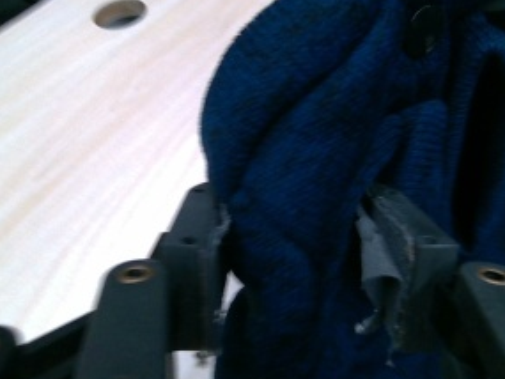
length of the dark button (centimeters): 1.3
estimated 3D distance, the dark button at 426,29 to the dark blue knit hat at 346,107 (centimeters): 3.0
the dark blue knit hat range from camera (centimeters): 8.1
